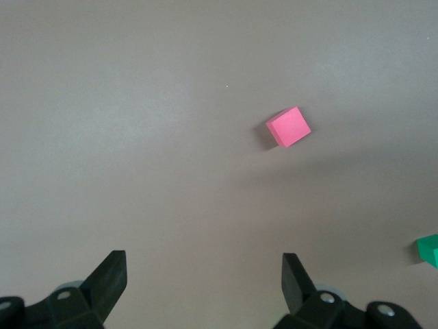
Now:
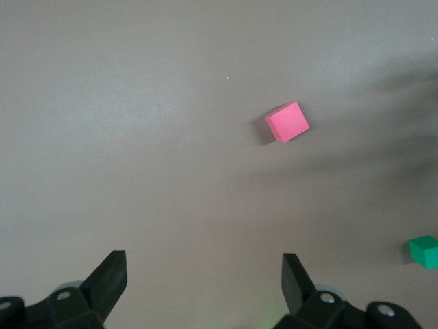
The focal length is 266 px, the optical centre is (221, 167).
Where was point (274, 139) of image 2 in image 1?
[276, 144]
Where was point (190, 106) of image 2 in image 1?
[191, 115]
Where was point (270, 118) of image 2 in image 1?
[271, 123]
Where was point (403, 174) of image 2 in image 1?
[407, 173]
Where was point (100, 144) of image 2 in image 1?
[103, 157]
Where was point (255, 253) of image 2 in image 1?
[262, 259]
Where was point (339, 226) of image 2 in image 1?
[346, 228]
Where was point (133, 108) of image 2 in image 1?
[135, 120]
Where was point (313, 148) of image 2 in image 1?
[315, 151]
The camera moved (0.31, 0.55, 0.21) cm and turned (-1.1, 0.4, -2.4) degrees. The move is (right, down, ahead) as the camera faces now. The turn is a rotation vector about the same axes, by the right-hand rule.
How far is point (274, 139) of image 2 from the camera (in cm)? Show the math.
Match in image 1: (276, 144)
Lens distortion: small
Without the rotation = (276, 144) rotated by (1.1, -0.4, 2.4) degrees = (275, 141)
Shift in y = 141 - 139 = 2 px, too small to triangulate
Depth: about 58.6 cm
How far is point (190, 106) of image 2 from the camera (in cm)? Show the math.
Match in image 1: (191, 115)
Lens distortion: small
Without the rotation = (191, 115) rotated by (1.1, -0.4, 2.4) degrees = (191, 108)
Shift in y = 108 - 106 = 2 px, too small to triangulate
Depth: about 57.0 cm
